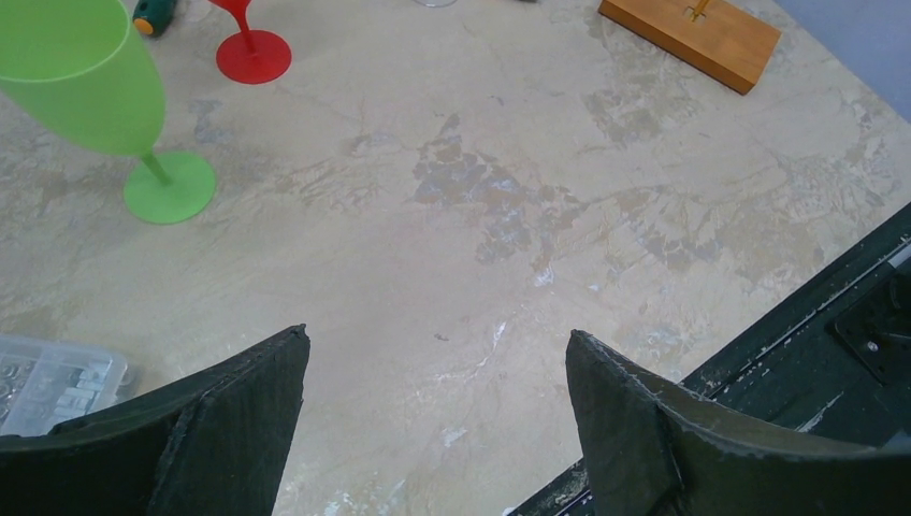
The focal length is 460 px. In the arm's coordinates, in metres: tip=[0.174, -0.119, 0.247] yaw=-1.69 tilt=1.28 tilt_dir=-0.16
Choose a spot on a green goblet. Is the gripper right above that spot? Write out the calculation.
Green goblet: at (81, 77)
Where the gripper would land: (413, 420)
Offset right in the image: about -0.196 m
Offset up in the image: about 0.159 m
Image right, in the arm's axes = (cos(yaw), sin(yaw)) = (cos(-1.69), sin(-1.69)) = (-0.119, -0.993)
Image up, in the arm's axes = (-sin(yaw), cos(yaw)) = (0.993, -0.119)
Move = offset right * image right + offset up * image up = -0.196 * (-0.119, -0.993) + 0.159 * (0.993, -0.119) = (0.181, 0.176) m
Target = tip + move = (0.174, -0.119) + (0.181, 0.176) = (0.355, 0.057) m
Length of the move = sqrt(0.181^2 + 0.176^2) = 0.252 m
Lined up (within 0.02 m)? 0.252 >= 0.02, so no
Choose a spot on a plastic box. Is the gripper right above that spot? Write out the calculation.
Plastic box: at (61, 376)
Where the gripper would land: (413, 420)
Offset right in the image: about -0.237 m
Offset up in the image: about 0.020 m
Image right, in the arm's axes = (cos(yaw), sin(yaw)) = (cos(-1.69), sin(-1.69)) = (-0.119, -0.993)
Image up, in the arm's axes = (-sin(yaw), cos(yaw)) = (0.993, -0.119)
Move = offset right * image right + offset up * image up = -0.237 * (-0.119, -0.993) + 0.020 * (0.993, -0.119) = (0.048, 0.233) m
Target = tip + move = (0.174, -0.119) + (0.048, 0.233) = (0.222, 0.114) m
Length of the move = sqrt(0.048^2 + 0.233^2) = 0.238 m
Lined up (within 0.02 m)? 0.238 >= 0.02, so no
